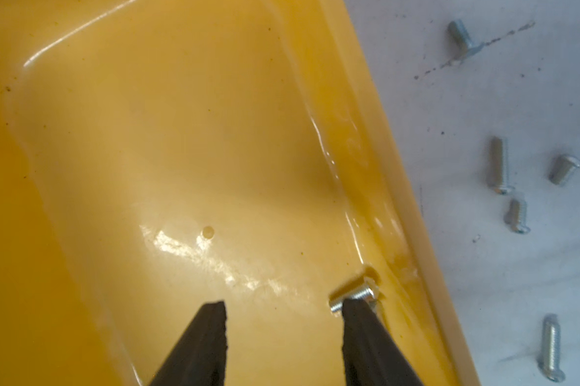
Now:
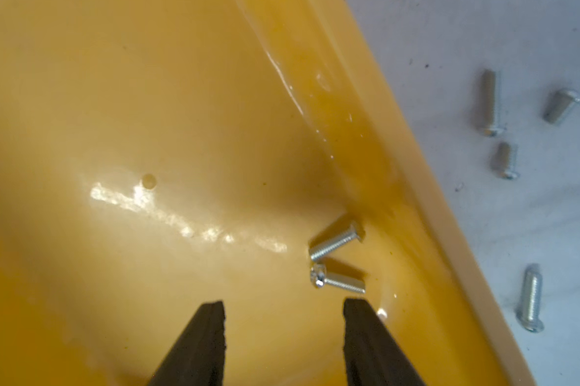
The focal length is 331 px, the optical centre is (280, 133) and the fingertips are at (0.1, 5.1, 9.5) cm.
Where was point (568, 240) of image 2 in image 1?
out of view
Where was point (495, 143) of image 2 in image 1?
[507, 200]
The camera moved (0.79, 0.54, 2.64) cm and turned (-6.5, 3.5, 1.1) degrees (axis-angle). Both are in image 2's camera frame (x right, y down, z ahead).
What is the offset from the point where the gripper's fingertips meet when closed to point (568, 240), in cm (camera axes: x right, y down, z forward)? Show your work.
Same point in image 1: out of view, so can't triangulate
Estimated depth ≈ 14.1 cm
Right of the camera ≈ 12.3 cm
Down from the camera ≈ 4.3 cm
Offset = (right, down, depth) − fingertips = (12.3, 4.3, 14.1) − (0.1, 5.1, 9.5) = (12.2, -0.8, 4.6) cm
Between the fingers? no
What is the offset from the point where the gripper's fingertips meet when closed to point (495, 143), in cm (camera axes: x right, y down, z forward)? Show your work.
Same point in image 1: (507, 200)
Lens distortion: small
Without the rotation = (507, 200) rotated by (6.5, -3.5, -1.1) degrees = (476, 156)
Parallax in x = 476 − 495 = -19 px
Pixels from centre = 476 − 280 = 196 px
Depth = (focal length × move right − pixels from centre × move ahead) ÷ parallax = (331 × 0.79 − 196 × 2.64) ÷ (-19) = (261.49 − 517.44) ÷ (-19) = -255.95 ÷ (-19) = 13.5 cm
Right of the camera = (x − centre x) × depth ÷ focal length = (495 − 280) × 13.5 ÷ 331 = 8.8 cm
Down from the camera = (y − centre y) × depth ÷ focal length = (143 − 133) × 13.5 ÷ 331 = 0.4 cm
Offset = (right, down, depth) − fingertips = (8.8, 0.4, 13.5) − (0.1, 5.1, 9.5) = (8.7, -4.7, 4.0) cm
Between the fingers? no
